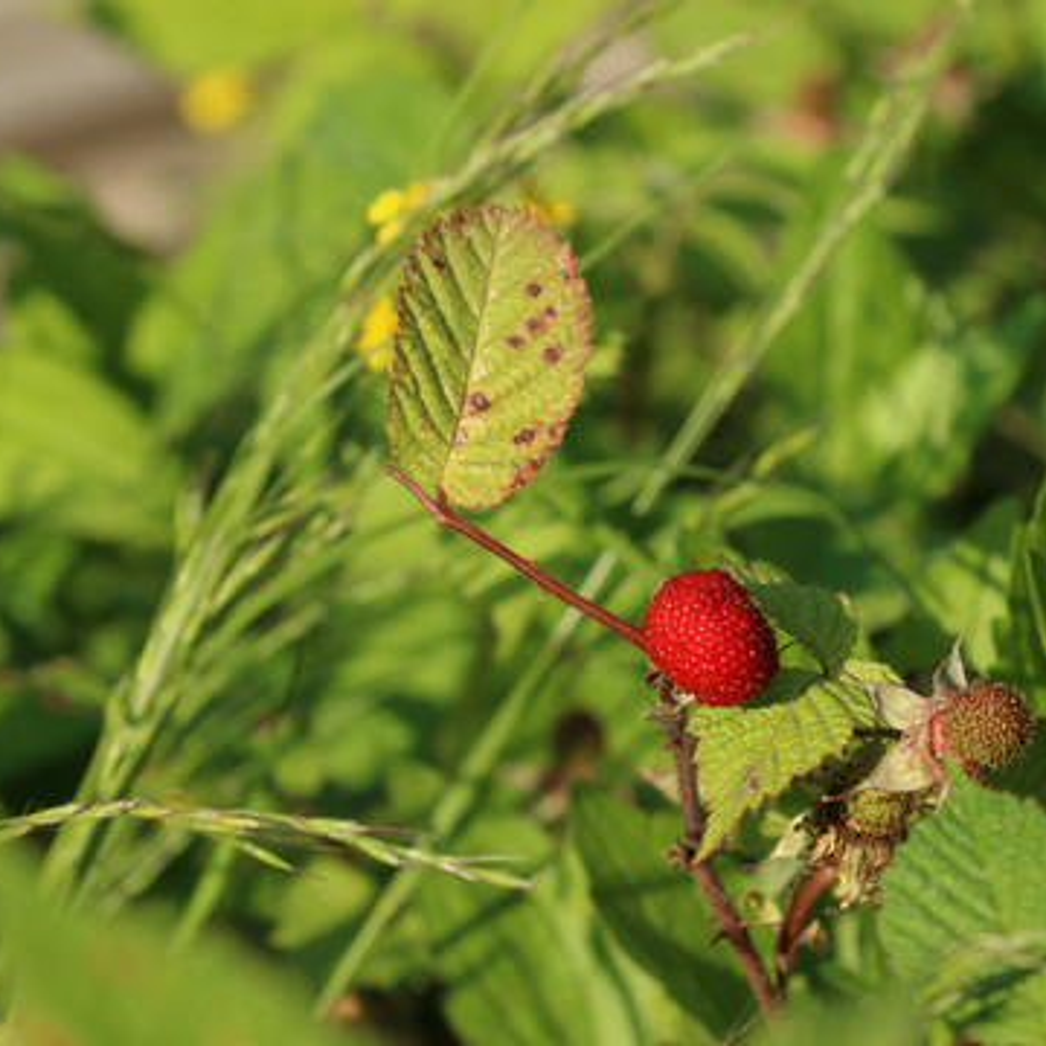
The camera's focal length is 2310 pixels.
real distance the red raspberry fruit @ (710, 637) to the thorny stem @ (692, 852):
4.4 centimeters
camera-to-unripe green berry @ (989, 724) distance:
26.1 centimeters
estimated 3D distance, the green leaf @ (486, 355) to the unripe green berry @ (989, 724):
7.5 centimeters
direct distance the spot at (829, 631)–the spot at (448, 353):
5.8 centimeters
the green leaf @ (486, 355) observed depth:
28.2 centimeters
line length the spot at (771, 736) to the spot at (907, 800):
2.3 centimeters
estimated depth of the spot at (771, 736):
26.4 centimeters
